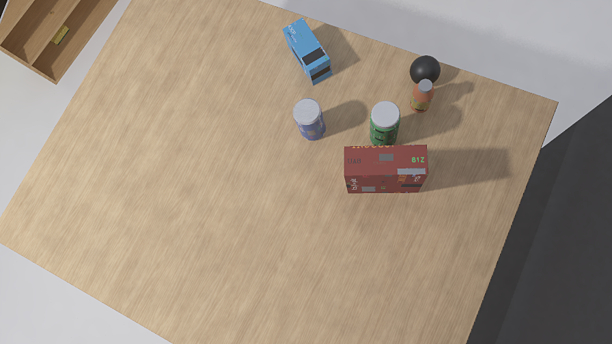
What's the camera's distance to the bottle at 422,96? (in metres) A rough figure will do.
0.97 m
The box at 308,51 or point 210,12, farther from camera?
Point 210,12
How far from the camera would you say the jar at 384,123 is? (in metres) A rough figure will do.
0.89 m
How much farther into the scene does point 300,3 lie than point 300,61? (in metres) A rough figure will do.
1.05 m
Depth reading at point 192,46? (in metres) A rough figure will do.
1.19 m
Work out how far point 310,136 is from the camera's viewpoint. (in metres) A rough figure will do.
1.03 m
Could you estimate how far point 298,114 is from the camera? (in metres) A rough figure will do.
0.96 m
